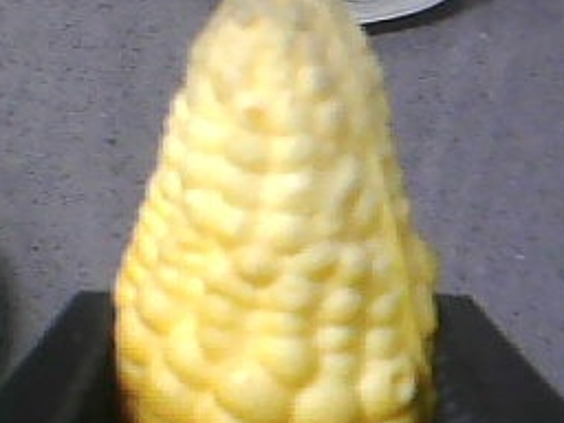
[request] please estimate depth for the spot at (228, 183)
(Unit: meters)
[reply] 0.100
[request] please estimate depth for the spot at (120, 69)
(Unit: meters)
[reply] 0.713
[request] please estimate depth for the spot at (322, 14)
(Unit: meters)
[reply] 0.103
[request] please estimate depth for the spot at (340, 71)
(Unit: meters)
[reply] 0.101
[request] please estimate depth for the spot at (291, 384)
(Unit: meters)
[reply] 0.101
[request] please estimate depth for the spot at (80, 421)
(Unit: meters)
[reply] 0.096
[request] how far is the spot at (120, 69) from the spot at (322, 14) in real life
(Unit: meters)
[reply] 0.625
[request] what depth is the spot at (98, 181) at
(Unit: meters)
[reply] 0.658
